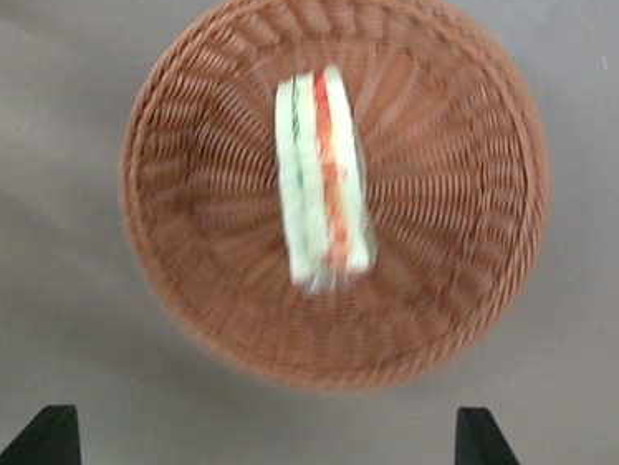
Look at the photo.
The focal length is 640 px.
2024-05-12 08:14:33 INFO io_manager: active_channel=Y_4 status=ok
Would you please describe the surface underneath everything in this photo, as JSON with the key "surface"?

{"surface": "plain, smooth-looking grey surface"}

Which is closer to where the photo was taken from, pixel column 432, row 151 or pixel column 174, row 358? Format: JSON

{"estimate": "pixel column 432, row 151"}

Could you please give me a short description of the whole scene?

A round, brown woven basket sits on a plain grey surface, seen from above. Inside it is a single sandwich with pale layers and red and green filling, apparently in clear wrapping. Two dark gripper tips show at the bottom corners of the view.

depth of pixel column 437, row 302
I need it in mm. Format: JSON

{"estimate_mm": 481}

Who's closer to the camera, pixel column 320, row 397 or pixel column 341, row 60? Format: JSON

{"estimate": "pixel column 341, row 60"}

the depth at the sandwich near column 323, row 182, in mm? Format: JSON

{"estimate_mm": 391}

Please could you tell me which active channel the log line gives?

The active channel is Y_4.

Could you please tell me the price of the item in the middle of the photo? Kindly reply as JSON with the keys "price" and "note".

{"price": null, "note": "The price can't be told from the photo."}

